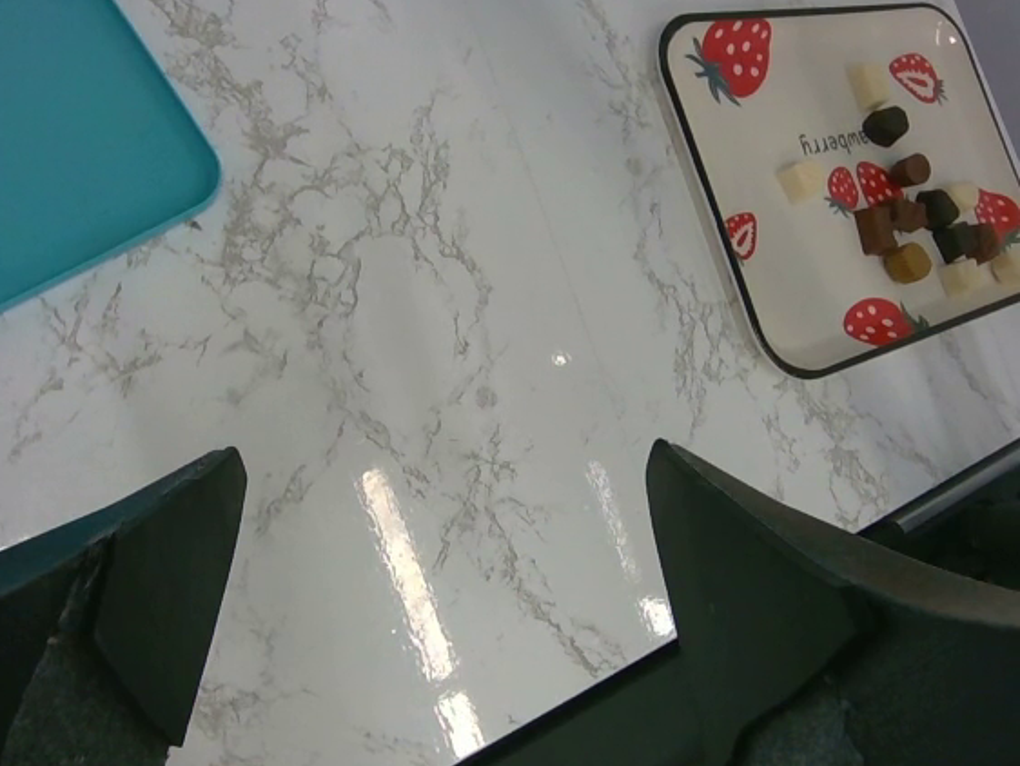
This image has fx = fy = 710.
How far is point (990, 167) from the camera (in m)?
0.614
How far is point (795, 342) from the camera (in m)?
0.487
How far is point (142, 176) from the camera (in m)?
0.346
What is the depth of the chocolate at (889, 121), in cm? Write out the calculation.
Actual span ~ 3.3 cm
Edge pixels: (872, 139), (902, 109)
Apparent span = sqrt((902 - 872)**2 + (139 - 109)**2) = 42 px
Depth = focal length * actual span / apparent span = 710 * 3.3 / 42 = 55.8 cm
